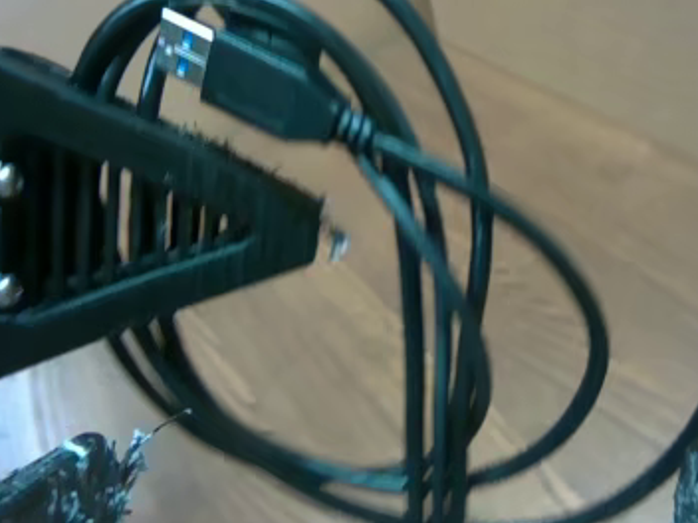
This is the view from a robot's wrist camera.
closer to camera: the surface at column 502, row 173 or the surface at column 248, row 76?

The surface at column 248, row 76

closer to camera: the surface at column 116, row 444 or the surface at column 615, row 349?

The surface at column 615, row 349

closer to camera: the surface at column 191, row 228 or the surface at column 663, row 224?

The surface at column 191, row 228

What is the distance between the camera and the surface at column 106, row 80?

143 mm

Estimate the real-world distance between the surface at column 191, row 228 and the surface at column 615, row 349.

520 mm

Distance, the surface at column 116, row 444 to the surface at column 248, row 76?

617 mm

What's the as-the-crow-flies distance from the surface at column 106, row 80 to the surface at column 663, row 224?

641 mm

